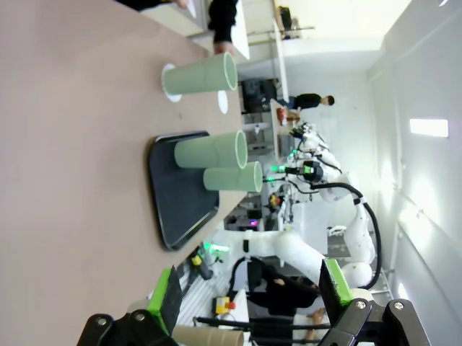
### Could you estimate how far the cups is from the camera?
545 millimetres

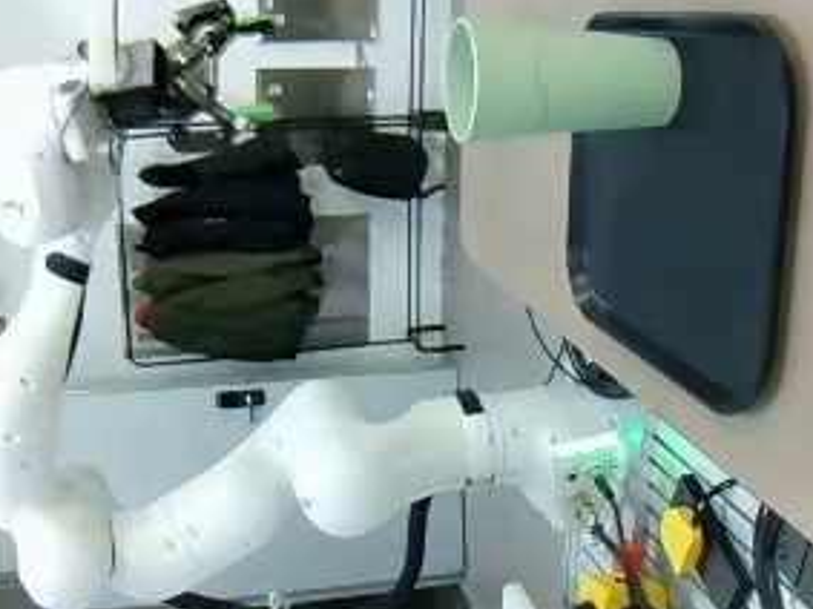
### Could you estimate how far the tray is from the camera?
745 millimetres

